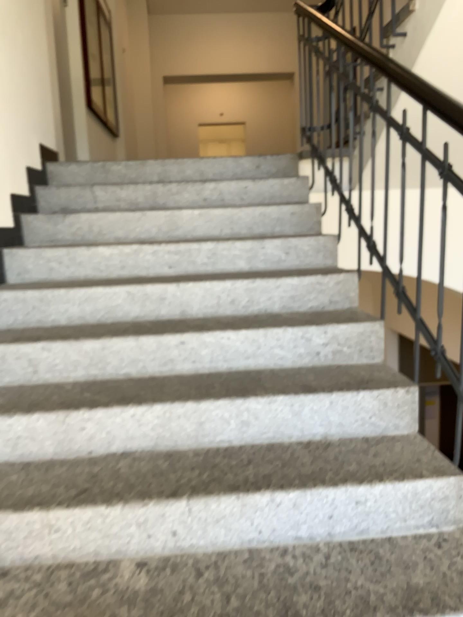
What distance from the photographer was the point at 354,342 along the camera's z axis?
1.93 metres

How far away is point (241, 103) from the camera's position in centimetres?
274

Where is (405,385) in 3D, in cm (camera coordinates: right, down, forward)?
(59, 28, 176)

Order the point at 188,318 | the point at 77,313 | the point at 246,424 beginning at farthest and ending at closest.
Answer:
the point at 188,318
the point at 246,424
the point at 77,313

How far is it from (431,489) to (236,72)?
264 centimetres

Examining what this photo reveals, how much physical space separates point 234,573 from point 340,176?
1.61 metres

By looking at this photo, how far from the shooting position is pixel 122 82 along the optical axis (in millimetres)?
2873

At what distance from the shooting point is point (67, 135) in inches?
119

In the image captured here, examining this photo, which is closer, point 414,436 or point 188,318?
point 414,436

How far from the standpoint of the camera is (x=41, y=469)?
155 centimetres

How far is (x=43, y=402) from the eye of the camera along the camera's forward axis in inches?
64.4

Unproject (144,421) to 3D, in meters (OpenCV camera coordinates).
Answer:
(-0.27, 0.37, 1.61)

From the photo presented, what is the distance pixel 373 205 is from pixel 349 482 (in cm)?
112

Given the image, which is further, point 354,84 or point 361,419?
point 354,84

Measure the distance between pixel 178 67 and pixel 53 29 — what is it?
0.81m

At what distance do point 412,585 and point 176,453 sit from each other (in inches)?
28.8

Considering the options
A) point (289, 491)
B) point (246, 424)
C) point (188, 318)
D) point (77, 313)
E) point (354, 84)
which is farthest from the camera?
point (354, 84)

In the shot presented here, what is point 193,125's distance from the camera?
2.52 meters

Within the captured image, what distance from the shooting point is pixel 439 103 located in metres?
1.68

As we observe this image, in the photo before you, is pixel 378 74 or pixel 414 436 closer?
pixel 414 436

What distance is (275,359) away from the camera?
6.42 feet

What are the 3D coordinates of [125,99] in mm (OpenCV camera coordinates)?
(-548, -1059, 2707)

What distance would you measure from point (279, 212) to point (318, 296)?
60cm
